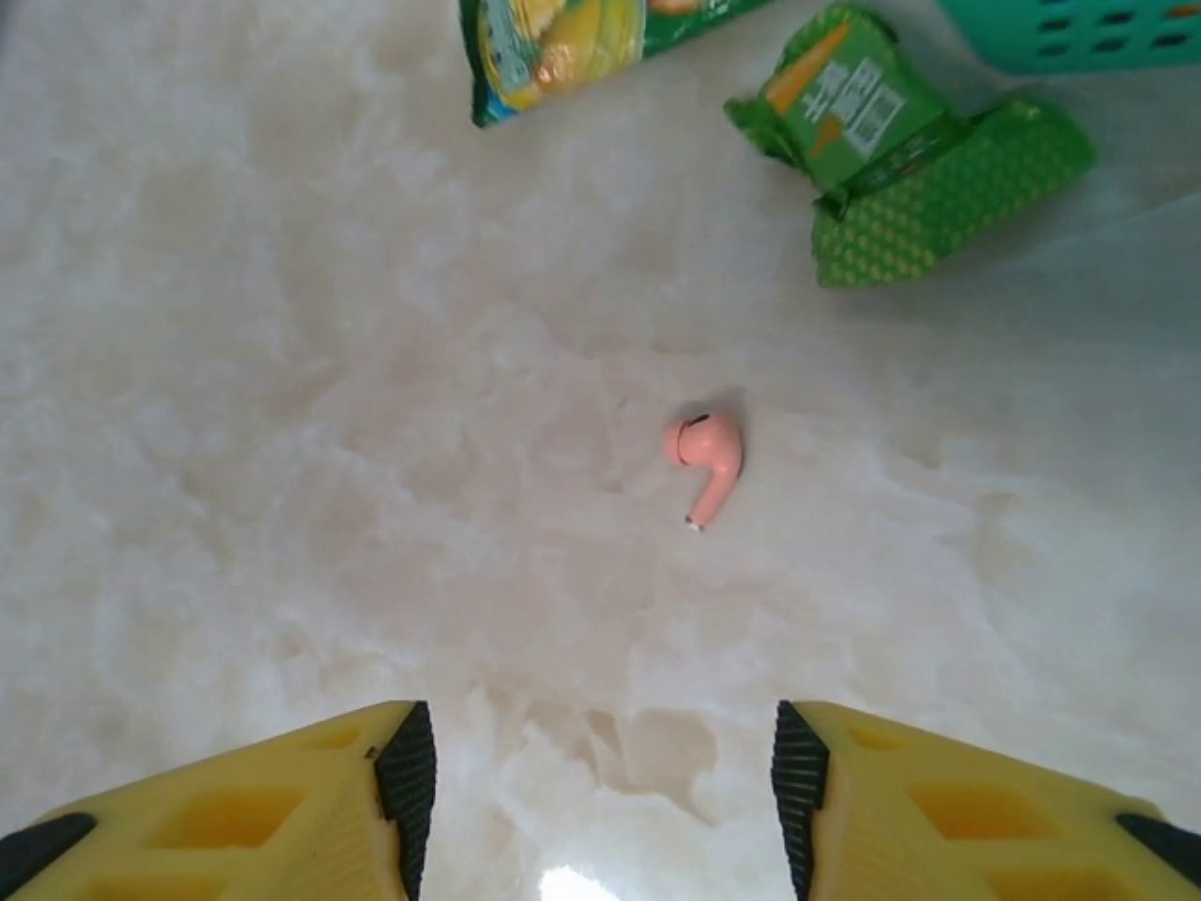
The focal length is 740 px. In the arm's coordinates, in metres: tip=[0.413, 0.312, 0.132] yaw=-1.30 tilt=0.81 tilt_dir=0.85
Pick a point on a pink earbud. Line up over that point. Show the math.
Pink earbud: at (706, 440)
Where the gripper would land: (817, 670)
Gap right in the image ≈ -0.023 m
Gap up in the image ≈ 0.060 m
Image right, in the arm's axes = (cos(yaw), sin(yaw)) = (cos(-1.30), sin(-1.30)) = (0.267, -0.964)
Image up, in the arm's axes = (-sin(yaw), cos(yaw)) = (0.964, 0.267)
Move = gap right × image right + gap up × image up = -0.023 × (0.267, -0.964) + 0.060 × (0.964, 0.267) = (0.052, 0.038) m
New position = tip + move = (0.413, 0.312) + (0.052, 0.038) = (0.465, 0.350) m
Length of the move = √(0.052² + 0.038²) = 0.064 m
Lined up before the move (within 0.02 m)? 0.064 ≥ 0.02, so no
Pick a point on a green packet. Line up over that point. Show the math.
Green packet: at (532, 47)
Where the gripper would land: (817, 670)
Gap right in the image ≈ -0.070 m
Gap up in the image ≈ 0.190 m
Image right, in the arm's axes = (cos(yaw), sin(yaw)) = (cos(-1.30), sin(-1.30)) = (0.267, -0.964)
Image up, in the arm's axes = (-sin(yaw), cos(yaw)) = (0.964, 0.267)
Move = gap right × image right + gap up × image up = -0.070 × (0.267, -0.964) + 0.190 × (0.964, 0.267) = (0.164, 0.118) m
New position = tip + move = (0.413, 0.312) + (0.164, 0.118) = (0.577, 0.430) m
Length of the move = √(0.164² + 0.118²) = 0.202 m
Lined up before the move (within 0.02 m)? 0.202 ≥ 0.02, so no
